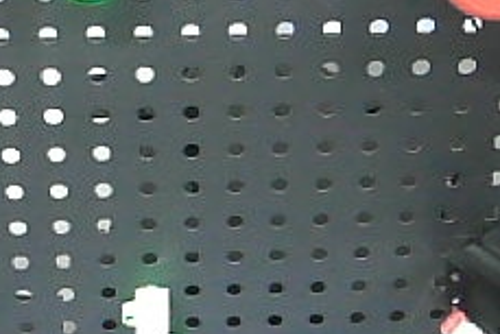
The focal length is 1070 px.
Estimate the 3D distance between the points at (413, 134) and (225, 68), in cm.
7.2
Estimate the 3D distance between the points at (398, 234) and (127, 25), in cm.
13.0
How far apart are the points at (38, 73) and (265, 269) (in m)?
0.116
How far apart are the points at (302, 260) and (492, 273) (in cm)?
6.9
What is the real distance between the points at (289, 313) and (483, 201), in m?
0.085
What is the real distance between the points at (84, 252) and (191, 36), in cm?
9.7
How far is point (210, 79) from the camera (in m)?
0.367
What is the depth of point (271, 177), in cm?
38.4
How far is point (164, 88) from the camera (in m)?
0.368
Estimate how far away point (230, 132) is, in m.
0.376
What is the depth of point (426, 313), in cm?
41.7
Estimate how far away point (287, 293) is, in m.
0.409
